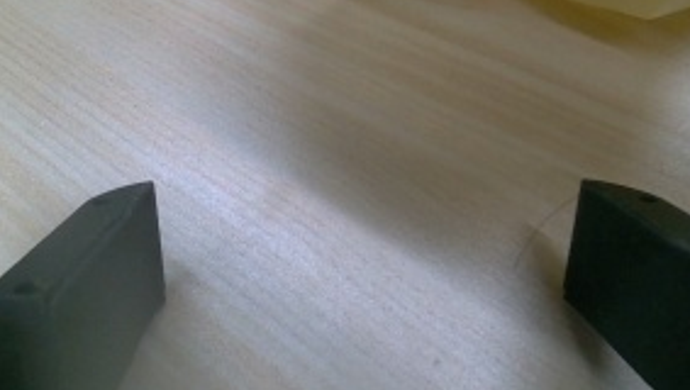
The camera sees the point at [457, 145] at a depth of 12.1 cm.
The camera depth at the point at [508, 157] is 12.0 cm.
Of the point at [357, 8] and the point at [167, 218], the one farther from the camera is the point at [357, 8].
Measured in 3D, the distance from the point at [630, 6] to the point at [457, 145] is 5.9 cm.
The camera is separated from the point at [398, 106] by 12.5 cm.
The camera is separated from the point at [630, 6] by 13.3 cm.
